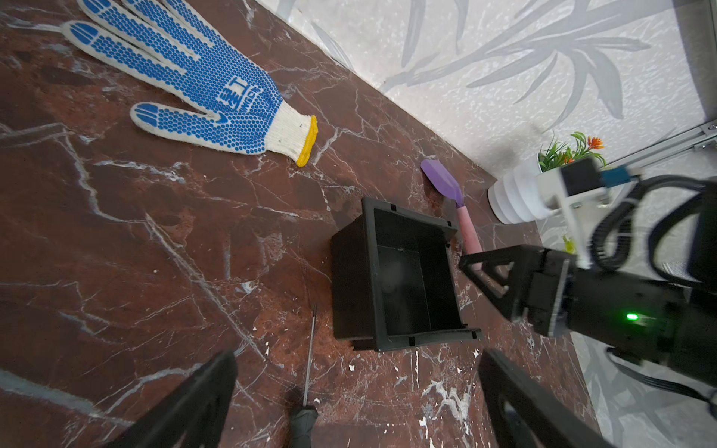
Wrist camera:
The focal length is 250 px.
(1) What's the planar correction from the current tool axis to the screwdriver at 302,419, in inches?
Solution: Left by 1.6 inches, down by 4.8 inches.
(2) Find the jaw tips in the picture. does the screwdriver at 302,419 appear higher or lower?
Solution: Lower.
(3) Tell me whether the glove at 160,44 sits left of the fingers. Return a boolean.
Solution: True
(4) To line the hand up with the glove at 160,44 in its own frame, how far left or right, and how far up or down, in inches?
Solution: Left by 7.2 inches, up by 4.8 inches.
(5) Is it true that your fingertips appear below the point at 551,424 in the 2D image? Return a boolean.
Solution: False.
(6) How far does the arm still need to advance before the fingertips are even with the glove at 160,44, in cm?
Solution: 22.2 centimetres.
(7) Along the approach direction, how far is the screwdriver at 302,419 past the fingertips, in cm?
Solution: 4.8 centimetres.
